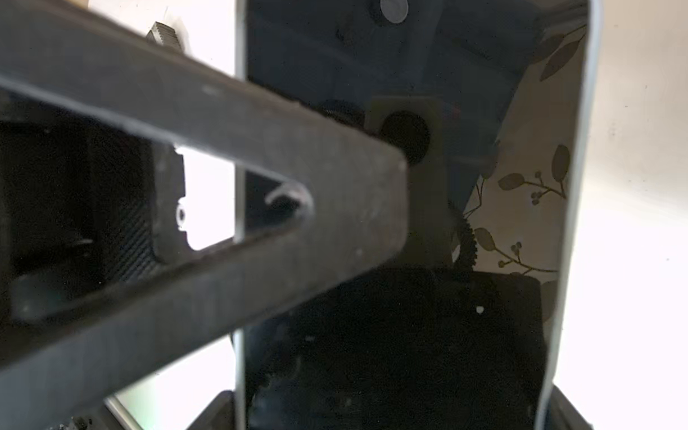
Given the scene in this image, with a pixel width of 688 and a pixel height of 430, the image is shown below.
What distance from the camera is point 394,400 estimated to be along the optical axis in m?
0.09

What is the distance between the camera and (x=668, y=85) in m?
0.16

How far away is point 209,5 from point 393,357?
1.115 feet

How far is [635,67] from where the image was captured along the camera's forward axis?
0.16m

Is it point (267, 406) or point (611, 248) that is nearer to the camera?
point (267, 406)

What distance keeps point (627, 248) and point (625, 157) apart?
0.135 ft

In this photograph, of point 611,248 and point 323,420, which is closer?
point 323,420

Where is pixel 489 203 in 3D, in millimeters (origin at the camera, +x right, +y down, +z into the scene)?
(32, -2, 80)

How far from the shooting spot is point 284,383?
9.3 centimetres

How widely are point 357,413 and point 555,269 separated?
0.06m

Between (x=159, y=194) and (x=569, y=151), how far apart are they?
0.327ft

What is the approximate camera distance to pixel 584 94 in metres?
0.07

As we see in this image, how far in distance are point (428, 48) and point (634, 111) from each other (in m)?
0.15

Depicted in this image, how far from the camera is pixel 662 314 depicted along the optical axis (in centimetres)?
16.2

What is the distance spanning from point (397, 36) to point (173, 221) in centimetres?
7.5

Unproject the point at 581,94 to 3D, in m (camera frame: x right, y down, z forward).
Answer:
(0.050, -0.024, 0.074)

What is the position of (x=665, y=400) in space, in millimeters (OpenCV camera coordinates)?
(149, 80, 164)

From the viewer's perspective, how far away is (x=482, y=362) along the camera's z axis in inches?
3.38

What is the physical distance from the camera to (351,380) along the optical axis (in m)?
0.09

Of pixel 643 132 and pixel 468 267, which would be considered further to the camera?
pixel 643 132

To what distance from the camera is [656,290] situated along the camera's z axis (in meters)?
0.16
